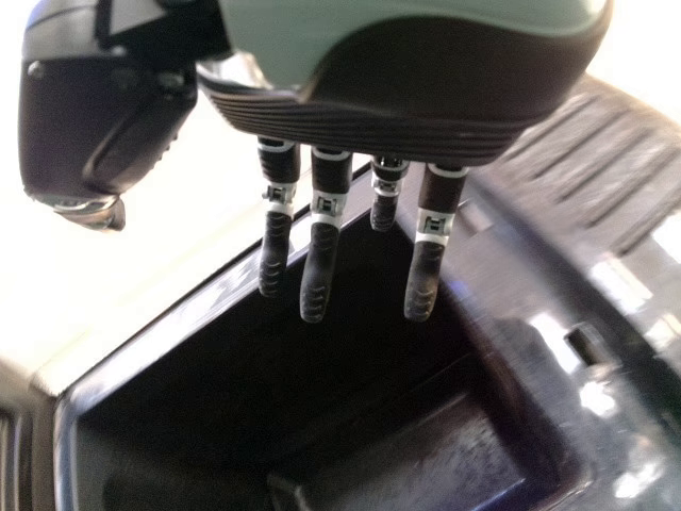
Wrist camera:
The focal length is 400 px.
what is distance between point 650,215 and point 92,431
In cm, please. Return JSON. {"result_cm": 37.8}
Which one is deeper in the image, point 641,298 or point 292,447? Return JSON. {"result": "point 292,447"}
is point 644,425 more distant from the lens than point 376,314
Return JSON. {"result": false}
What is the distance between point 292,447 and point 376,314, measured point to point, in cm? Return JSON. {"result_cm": 20.9}
